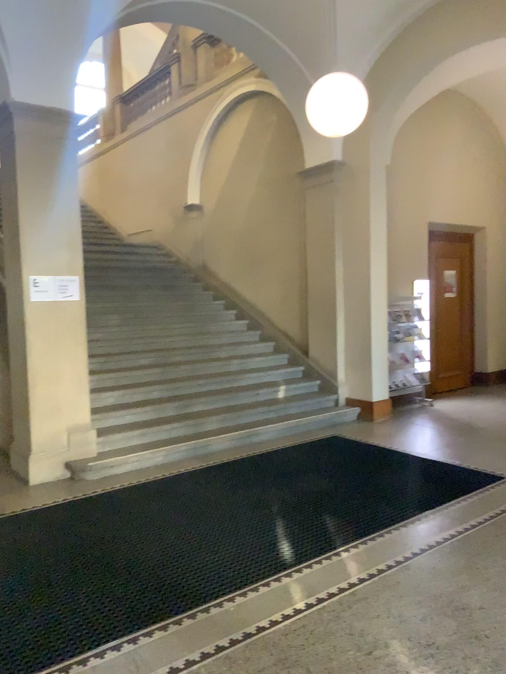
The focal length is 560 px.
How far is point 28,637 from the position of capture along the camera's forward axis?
260 cm

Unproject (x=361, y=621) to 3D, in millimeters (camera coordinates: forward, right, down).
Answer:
(2697, 525, 1404)

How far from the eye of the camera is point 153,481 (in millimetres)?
4871

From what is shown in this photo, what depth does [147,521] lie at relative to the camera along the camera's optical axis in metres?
3.96

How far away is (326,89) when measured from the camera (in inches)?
179

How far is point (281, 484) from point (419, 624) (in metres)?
2.09

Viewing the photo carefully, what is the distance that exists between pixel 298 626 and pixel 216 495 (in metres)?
1.87

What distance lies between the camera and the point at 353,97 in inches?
180

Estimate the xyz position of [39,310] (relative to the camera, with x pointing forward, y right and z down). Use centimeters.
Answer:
(497, -188, -17)

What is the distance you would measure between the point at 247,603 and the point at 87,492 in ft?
7.15

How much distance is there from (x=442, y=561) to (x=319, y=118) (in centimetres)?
341

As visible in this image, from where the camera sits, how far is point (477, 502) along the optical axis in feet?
13.5

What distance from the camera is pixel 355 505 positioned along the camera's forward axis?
4.14 metres

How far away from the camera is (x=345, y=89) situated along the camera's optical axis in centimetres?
455

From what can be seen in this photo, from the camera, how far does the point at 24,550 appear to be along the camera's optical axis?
3.54 meters

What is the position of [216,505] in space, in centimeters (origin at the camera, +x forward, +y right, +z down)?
(424, -27, 133)

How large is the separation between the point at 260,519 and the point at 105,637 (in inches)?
61.3
